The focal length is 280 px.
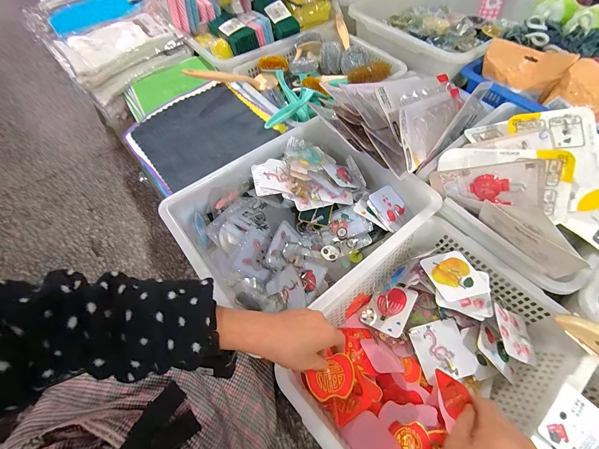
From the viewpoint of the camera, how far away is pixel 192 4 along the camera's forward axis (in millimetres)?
771

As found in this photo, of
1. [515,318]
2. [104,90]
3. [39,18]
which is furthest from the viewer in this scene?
[39,18]

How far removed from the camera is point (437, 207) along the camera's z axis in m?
0.494

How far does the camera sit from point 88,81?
0.691 meters

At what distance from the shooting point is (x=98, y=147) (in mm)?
1307

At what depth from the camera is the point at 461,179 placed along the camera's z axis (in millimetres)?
480

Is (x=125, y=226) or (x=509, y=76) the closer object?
(x=509, y=76)

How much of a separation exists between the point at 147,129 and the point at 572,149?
2.746 ft

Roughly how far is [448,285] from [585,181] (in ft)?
0.989

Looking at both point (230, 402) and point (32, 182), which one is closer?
point (230, 402)

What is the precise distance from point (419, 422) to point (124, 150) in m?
1.461

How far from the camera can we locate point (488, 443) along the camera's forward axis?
243 mm

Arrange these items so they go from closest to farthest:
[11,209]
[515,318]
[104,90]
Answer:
[515,318] < [104,90] < [11,209]

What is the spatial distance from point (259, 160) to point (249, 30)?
16.22 inches

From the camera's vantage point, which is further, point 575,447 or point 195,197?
point 195,197

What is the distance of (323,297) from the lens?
1.365 feet

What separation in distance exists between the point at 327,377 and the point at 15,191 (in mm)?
1469

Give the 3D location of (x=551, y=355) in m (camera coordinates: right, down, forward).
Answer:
(0.371, 0.193, 0.416)

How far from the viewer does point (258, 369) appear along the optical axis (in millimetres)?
478

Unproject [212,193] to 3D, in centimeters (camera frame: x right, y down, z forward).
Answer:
(-16.6, -5.9, 54.2)

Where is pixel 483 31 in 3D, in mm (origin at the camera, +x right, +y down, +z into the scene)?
(555, -580, 842)

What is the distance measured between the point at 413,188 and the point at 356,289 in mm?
227

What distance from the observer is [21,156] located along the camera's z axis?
1.252 meters
